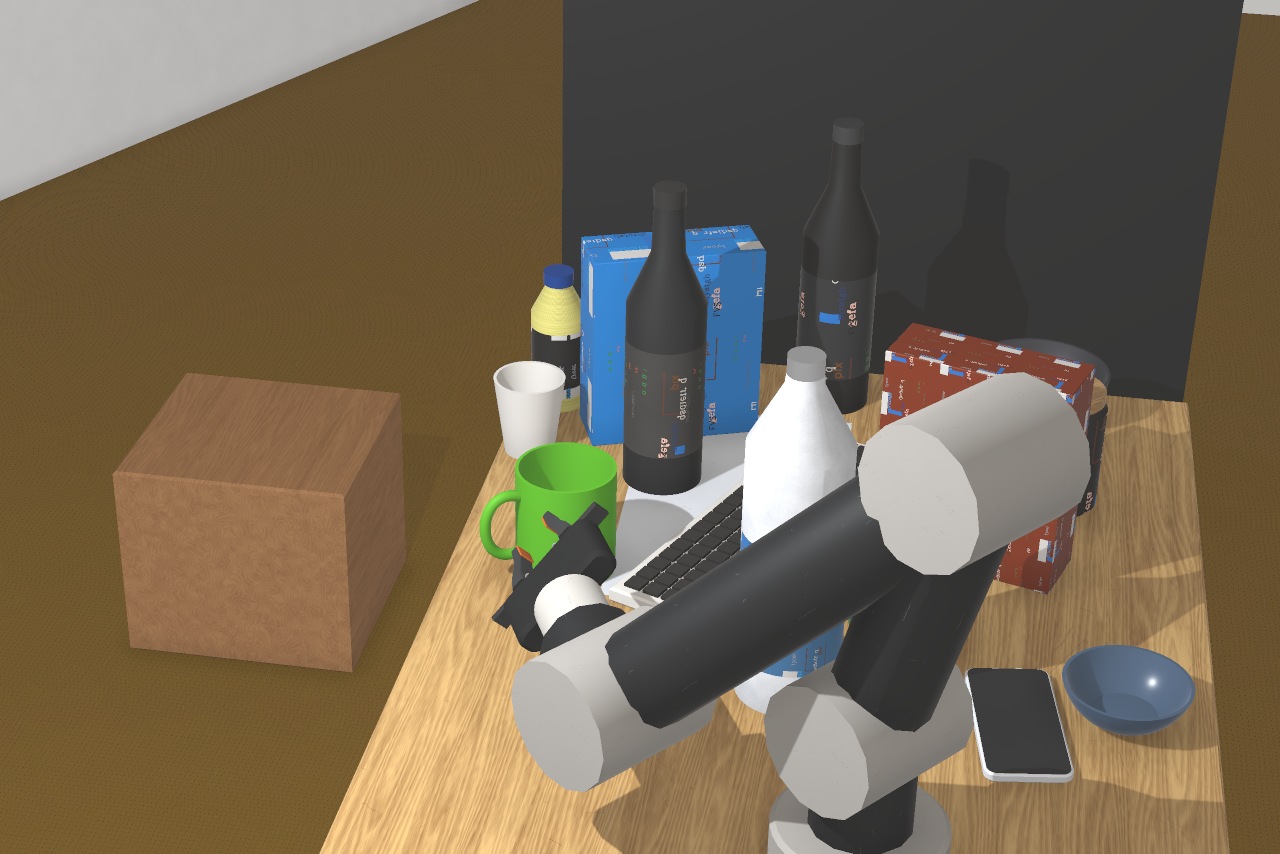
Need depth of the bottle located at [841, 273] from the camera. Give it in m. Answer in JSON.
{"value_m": 2.27}
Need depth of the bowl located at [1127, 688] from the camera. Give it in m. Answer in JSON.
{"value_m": 1.93}
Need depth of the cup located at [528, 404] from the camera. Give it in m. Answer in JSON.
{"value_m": 2.22}
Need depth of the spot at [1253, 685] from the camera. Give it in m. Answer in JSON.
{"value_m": 3.55}
